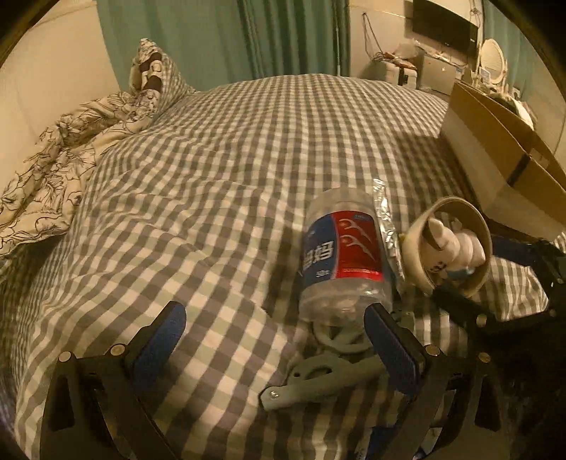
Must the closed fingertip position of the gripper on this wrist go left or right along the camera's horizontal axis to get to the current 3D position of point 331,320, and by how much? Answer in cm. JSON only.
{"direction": "right", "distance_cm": 3.8}

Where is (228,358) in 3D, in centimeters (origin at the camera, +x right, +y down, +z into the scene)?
(-2.5, 6.3, 10.5)

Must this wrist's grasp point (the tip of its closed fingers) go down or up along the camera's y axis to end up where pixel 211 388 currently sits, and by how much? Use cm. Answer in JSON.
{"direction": "down", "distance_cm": 3.8}

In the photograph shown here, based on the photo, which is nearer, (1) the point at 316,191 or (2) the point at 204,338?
(2) the point at 204,338

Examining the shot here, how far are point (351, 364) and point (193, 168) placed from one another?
10.41 inches

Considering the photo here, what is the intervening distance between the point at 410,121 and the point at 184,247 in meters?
0.38

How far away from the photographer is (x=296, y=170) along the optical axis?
0.782ft

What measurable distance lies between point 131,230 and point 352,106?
1.215 ft

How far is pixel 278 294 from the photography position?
6.40 inches

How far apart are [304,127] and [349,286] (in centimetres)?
25.1

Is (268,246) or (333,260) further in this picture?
(268,246)

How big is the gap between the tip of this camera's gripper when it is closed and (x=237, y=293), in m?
0.03

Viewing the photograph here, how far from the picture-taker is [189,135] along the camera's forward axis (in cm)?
29.5

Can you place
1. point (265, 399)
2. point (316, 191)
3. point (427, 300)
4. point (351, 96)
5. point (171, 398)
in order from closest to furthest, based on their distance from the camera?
point (171, 398), point (265, 399), point (427, 300), point (316, 191), point (351, 96)

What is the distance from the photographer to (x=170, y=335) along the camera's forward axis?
8.4 cm

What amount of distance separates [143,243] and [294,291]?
0.401ft

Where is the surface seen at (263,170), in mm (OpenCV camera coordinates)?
(-13, -83, 241)

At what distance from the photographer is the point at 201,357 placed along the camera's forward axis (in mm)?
97

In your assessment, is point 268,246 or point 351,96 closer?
point 268,246

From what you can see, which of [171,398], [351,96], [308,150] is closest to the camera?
[171,398]

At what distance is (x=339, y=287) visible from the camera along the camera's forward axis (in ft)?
0.37

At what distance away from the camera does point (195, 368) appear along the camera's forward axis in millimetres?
91

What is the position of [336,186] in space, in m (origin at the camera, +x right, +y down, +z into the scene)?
(0.065, -0.060, 0.219)

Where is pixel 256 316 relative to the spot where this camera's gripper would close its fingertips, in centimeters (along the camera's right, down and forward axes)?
(-1.1, 1.2, 0.2)

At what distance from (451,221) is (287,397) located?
227 millimetres

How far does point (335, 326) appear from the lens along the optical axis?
0.14 m

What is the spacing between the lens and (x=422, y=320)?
139mm
